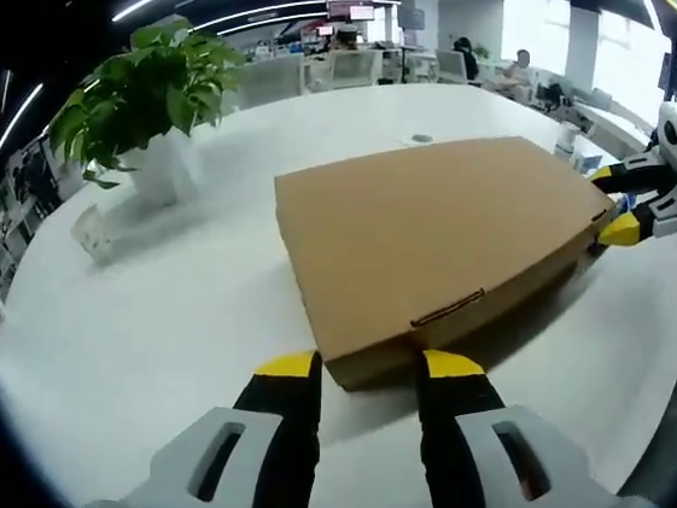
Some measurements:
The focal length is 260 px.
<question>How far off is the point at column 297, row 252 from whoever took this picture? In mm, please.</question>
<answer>141mm</answer>
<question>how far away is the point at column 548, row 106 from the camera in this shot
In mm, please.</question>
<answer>2641mm</answer>
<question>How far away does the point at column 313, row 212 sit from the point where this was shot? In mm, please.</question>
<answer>160mm</answer>
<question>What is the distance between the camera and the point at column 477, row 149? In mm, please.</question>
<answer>202mm</answer>
